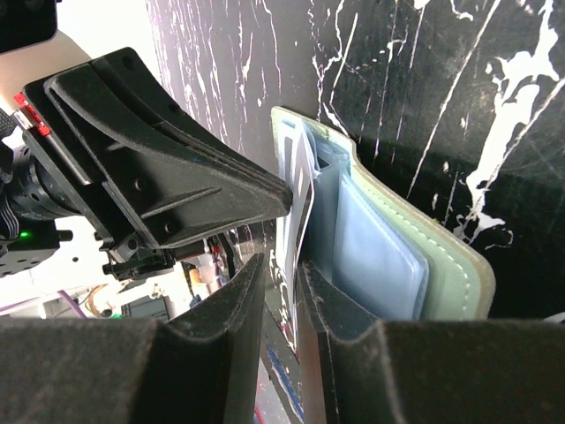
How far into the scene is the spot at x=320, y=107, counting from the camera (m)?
approx. 0.152 meters

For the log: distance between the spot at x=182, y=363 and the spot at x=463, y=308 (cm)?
approx. 7.4 centimeters

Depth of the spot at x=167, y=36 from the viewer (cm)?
approx. 45.7 centimeters

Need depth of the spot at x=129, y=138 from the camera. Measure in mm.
approx. 159 millimeters

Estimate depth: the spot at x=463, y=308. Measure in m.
approx. 0.088 meters

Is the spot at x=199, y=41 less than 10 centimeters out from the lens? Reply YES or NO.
NO

